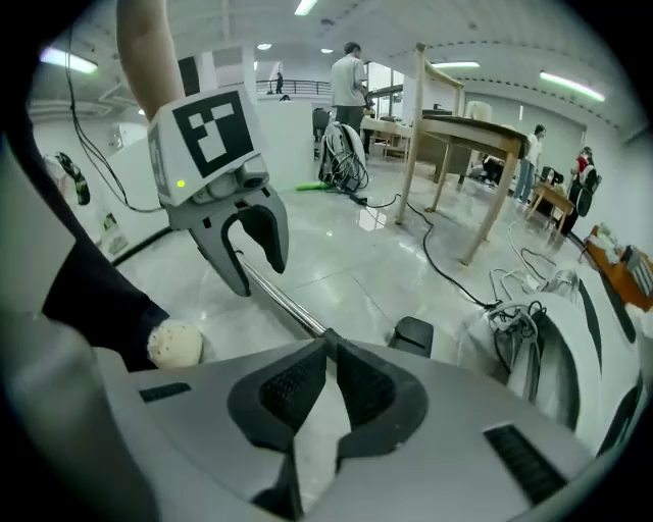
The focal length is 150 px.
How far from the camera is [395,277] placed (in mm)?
394

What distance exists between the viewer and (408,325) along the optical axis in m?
0.259

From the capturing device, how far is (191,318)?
295mm

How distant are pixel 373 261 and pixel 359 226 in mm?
211

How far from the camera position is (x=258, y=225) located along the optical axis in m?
0.195

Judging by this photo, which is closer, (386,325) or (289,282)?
(386,325)

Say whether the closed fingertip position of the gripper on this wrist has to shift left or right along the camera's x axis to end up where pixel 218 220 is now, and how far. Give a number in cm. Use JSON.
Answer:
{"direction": "left", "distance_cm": 9.7}

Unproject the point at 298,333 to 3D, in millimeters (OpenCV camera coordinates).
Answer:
(-60, 144, 288)

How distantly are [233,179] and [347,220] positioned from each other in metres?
0.559

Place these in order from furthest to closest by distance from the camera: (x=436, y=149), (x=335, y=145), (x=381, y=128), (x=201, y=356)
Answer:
(x=381, y=128), (x=436, y=149), (x=335, y=145), (x=201, y=356)

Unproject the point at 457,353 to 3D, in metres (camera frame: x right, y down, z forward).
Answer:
(0.261, 0.186, 0.230)

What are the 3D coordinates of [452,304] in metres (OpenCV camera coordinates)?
(0.310, 0.107, 0.319)

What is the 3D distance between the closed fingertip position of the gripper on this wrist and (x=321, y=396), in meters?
0.191

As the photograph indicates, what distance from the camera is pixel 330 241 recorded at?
528mm

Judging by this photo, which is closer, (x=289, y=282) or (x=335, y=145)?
(x=289, y=282)

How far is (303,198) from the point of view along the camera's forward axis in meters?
0.872

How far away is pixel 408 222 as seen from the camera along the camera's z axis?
639 mm

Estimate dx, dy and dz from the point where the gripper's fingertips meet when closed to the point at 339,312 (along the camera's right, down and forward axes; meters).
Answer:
(0.030, 0.057, 0.217)

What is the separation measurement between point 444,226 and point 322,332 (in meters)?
0.741

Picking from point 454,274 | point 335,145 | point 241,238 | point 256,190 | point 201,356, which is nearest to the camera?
point 256,190

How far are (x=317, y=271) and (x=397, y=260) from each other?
0.243 metres

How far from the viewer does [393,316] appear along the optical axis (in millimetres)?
310

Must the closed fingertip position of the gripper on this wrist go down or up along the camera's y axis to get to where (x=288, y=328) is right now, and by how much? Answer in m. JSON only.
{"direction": "down", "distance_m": 0.085}

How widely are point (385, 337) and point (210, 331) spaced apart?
1.229 feet

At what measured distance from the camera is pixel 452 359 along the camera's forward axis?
8.81 inches

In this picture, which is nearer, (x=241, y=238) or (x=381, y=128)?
(x=241, y=238)

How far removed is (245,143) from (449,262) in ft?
1.928
